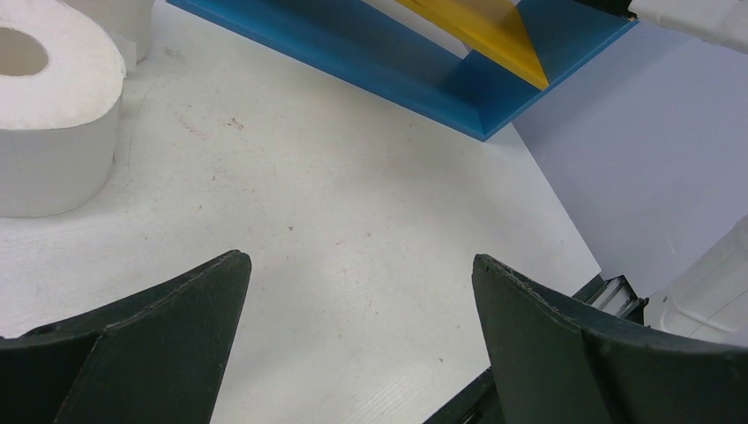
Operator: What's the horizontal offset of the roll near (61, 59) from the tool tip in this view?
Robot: The left-right offset of the roll near (61, 59) with respect to the end effector is 18.2 cm left.
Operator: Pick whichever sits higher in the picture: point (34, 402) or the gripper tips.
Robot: In the picture, the gripper tips appear higher than point (34, 402).
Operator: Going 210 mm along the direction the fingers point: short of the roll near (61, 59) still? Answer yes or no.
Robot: no
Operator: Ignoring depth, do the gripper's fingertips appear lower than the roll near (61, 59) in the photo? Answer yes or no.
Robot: Yes.
